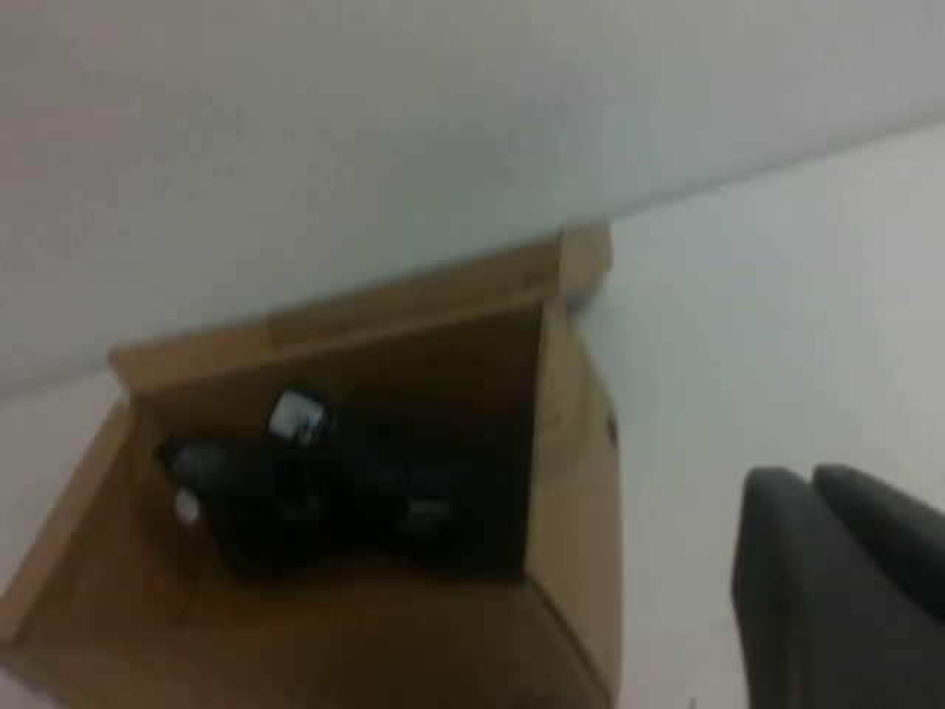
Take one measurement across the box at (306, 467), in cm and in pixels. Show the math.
Actual span ≈ 33.5 cm
Opposite edges: (78, 467), (617, 467)
Apparent span = 617 - 78 = 539 px
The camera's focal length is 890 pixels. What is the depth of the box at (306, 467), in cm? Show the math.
Distance from the camera = focal length · actual span / apparent span = 890 · 33.5 / 539 = 55.3 cm
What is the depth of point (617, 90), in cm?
69.2
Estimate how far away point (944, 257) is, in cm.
56.6
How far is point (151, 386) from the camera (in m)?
0.614
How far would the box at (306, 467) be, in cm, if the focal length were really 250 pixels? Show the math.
Distance from the camera = focal length · actual span / apparent span = 250 · 33.5 / 539 = 15.5 cm
